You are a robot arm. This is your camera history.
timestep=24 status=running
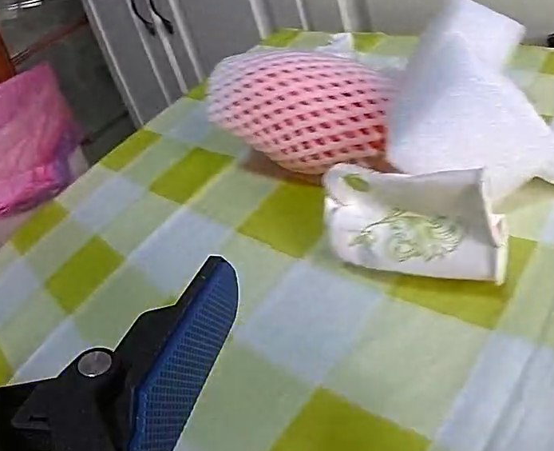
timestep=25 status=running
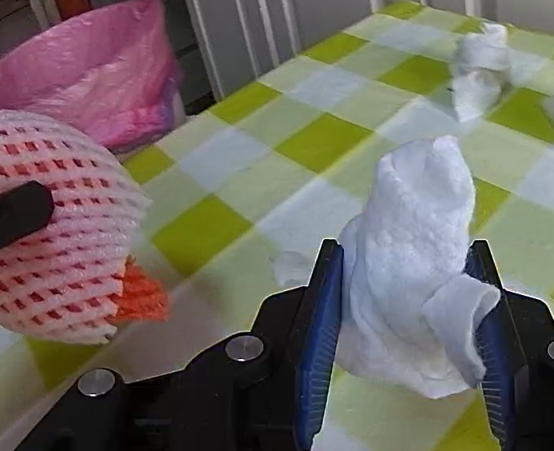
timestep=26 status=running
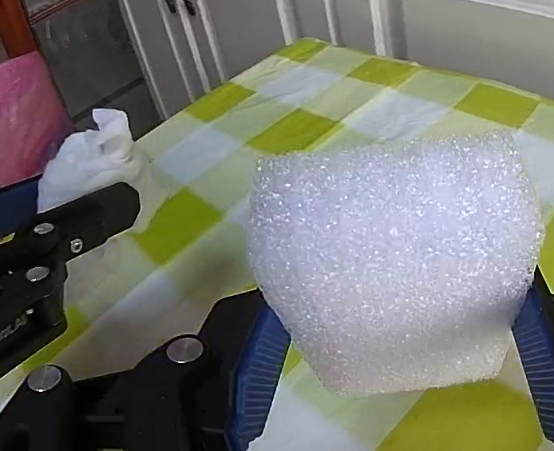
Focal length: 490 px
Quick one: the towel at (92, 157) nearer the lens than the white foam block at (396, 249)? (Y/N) N
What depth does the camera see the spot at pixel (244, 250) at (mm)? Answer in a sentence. Measured from the camera, the spot at pixel (244, 250) is 297 mm away.
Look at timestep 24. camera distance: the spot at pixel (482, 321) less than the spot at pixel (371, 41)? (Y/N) Y
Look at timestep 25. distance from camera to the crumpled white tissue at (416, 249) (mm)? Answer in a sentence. The depth at the crumpled white tissue at (416, 249) is 98 mm.
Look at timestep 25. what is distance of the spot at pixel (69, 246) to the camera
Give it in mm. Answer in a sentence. From where the picture was taken, the spot at pixel (69, 246) is about 186 mm away.
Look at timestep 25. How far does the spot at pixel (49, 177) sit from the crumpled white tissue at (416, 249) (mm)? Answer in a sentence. The straight-line distance between the crumpled white tissue at (416, 249) and the spot at pixel (49, 177) is 152 mm.
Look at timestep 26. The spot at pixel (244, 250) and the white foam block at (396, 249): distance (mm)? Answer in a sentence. The distance of the spot at pixel (244, 250) from the white foam block at (396, 249) is about 213 mm.
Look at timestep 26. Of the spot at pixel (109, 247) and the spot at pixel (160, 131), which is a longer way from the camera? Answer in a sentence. Depth comparison of the spot at pixel (109, 247) and the spot at pixel (160, 131): the farther is the spot at pixel (160, 131).
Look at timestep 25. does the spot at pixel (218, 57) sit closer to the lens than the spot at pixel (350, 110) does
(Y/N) N
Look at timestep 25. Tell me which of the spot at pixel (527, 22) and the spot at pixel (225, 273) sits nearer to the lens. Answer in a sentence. Depth-wise, of the spot at pixel (527, 22) and the spot at pixel (225, 273), the nearer is the spot at pixel (225, 273).
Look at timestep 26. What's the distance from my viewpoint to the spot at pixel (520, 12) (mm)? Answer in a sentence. From the lens, the spot at pixel (520, 12) is about 318 mm away.
